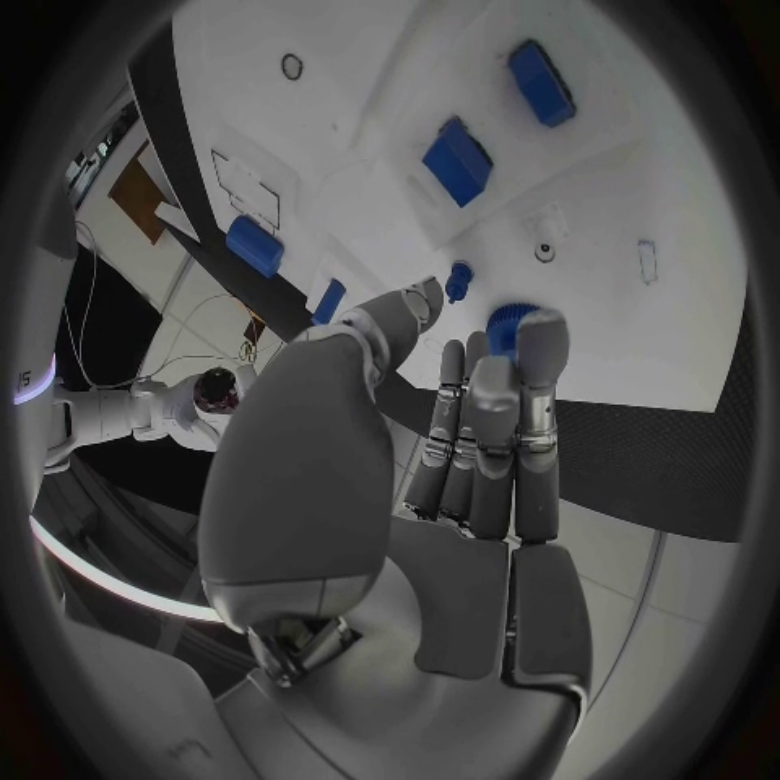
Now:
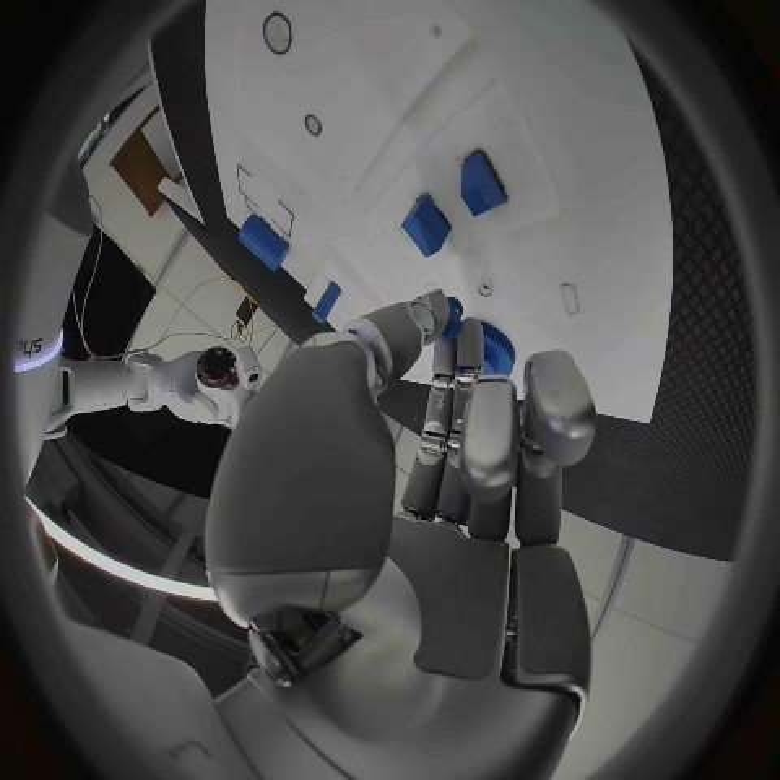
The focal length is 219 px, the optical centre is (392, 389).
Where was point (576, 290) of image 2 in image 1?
[655, 249]
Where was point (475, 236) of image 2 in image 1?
[527, 174]
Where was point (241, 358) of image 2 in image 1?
[240, 378]
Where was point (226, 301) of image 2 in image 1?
[232, 321]
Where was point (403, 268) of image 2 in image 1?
[422, 244]
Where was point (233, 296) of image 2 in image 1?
[238, 316]
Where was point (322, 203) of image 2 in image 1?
[313, 177]
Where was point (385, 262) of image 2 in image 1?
[398, 240]
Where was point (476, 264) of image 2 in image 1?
[525, 221]
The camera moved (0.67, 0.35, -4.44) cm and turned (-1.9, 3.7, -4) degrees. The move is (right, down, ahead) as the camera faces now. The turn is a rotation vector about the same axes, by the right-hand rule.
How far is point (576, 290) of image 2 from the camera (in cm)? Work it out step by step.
Same point in image 1: (655, 249)
Lens distortion: too large to triangulate
Estimated depth ≈ 9.4 cm
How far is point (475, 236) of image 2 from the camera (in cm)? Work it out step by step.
Same point in image 1: (527, 174)
Lens distortion: too large to triangulate
Estimated depth ≈ 10.4 cm
